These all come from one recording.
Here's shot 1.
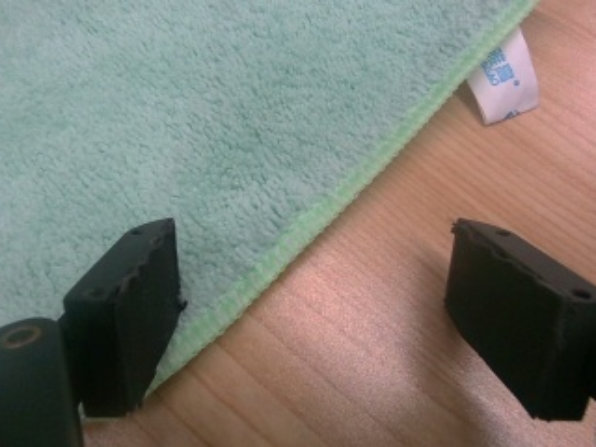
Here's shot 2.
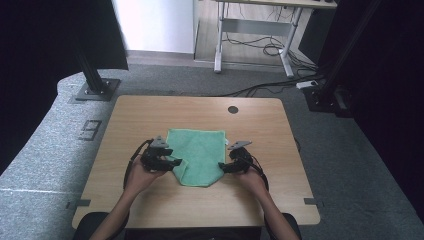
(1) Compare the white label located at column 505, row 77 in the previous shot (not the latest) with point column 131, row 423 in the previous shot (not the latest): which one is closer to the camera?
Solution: point column 131, row 423 in the previous shot (not the latest)
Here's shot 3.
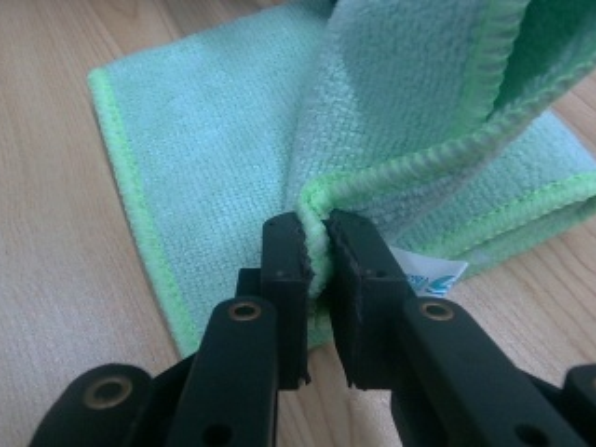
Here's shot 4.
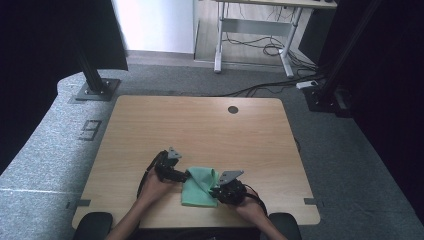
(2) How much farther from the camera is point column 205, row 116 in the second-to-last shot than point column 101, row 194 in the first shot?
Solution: 0.048 meters
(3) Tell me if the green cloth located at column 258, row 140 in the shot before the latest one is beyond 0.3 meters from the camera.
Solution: no
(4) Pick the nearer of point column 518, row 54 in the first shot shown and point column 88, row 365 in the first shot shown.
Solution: point column 88, row 365 in the first shot shown
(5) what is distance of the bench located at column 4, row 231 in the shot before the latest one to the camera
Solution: 0.131 meters
